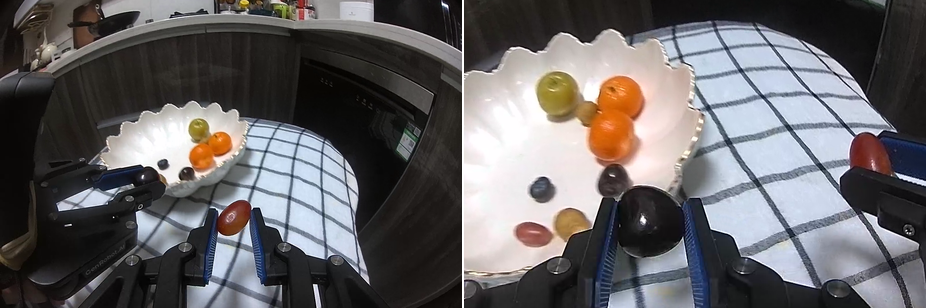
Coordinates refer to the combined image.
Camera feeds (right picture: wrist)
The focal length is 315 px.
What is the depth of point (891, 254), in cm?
16.8
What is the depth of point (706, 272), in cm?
7.9
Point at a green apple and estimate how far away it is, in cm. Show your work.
Pixel: (557, 92)
Opposite edges: (551, 71), (566, 119)
Size in the image = √((566 − 551)² + (119 − 71)²) = 50 px
Actual size ≈ 5.4 cm
Distance = focal length × actual size ÷ size in the image = 315 × 5.4 ÷ 50 = 34.0 cm
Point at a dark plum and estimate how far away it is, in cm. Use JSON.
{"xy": [651, 228], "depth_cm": 11.0}
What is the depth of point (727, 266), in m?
0.08
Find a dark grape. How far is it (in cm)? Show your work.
Pixel: (612, 180)
Opposite edges: (599, 193), (625, 169)
Size in the image = √((625 − 599)² + (193 − 169)²) = 35 px
Actual size ≈ 2.8 cm
Distance = focal length × actual size ÷ size in the image = 315 × 2.8 ÷ 35 = 25.2 cm
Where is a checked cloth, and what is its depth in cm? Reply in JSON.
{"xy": [782, 107], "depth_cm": 30.4}
